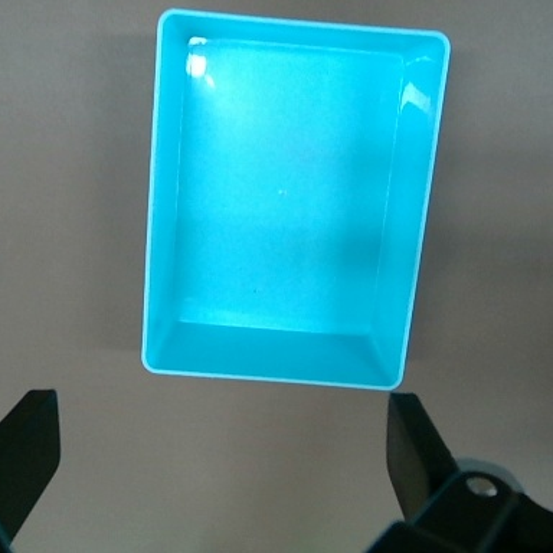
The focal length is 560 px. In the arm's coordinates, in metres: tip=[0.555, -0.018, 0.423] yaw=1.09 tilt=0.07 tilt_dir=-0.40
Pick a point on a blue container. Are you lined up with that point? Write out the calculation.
Blue container: at (297, 128)
Where the gripper would land: (245, 209)
Error right in the image ≈ 0.055 m
Error up in the image ≈ 0.081 m
Image right, in the arm's axes = (cos(yaw), sin(yaw)) = (cos(1.09), sin(1.09)) = (0.462, 0.887)
Image up, in the arm's axes = (-sin(yaw), cos(yaw)) = (-0.887, 0.462)
Move = error right * image right + error up * image up = 0.055 * (0.462, 0.887) + 0.081 * (-0.887, 0.462) = (-0.046, 0.086) m
New position = tip + move = (0.555, -0.018) + (-0.046, 0.086) = (0.509, 0.068) m
Length of the move = sqrt((-0.046)^2 + 0.086^2) = 0.098 m
Lined up (within 0.02 m)? 0.098 >= 0.02, so no
